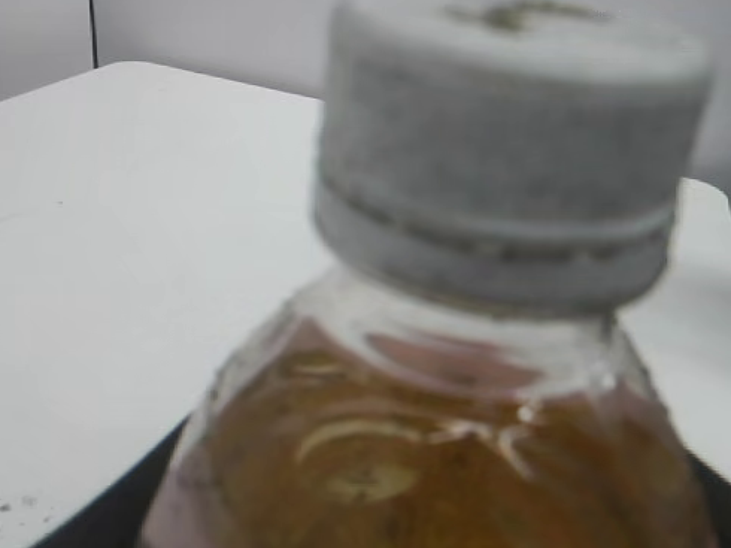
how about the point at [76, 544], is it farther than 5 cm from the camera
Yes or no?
yes
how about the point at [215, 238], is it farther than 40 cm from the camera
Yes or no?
yes
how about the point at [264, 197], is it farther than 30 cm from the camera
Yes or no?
yes
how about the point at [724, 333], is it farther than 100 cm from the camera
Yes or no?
no
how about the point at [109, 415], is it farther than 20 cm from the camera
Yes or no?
yes
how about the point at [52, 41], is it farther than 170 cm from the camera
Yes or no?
no
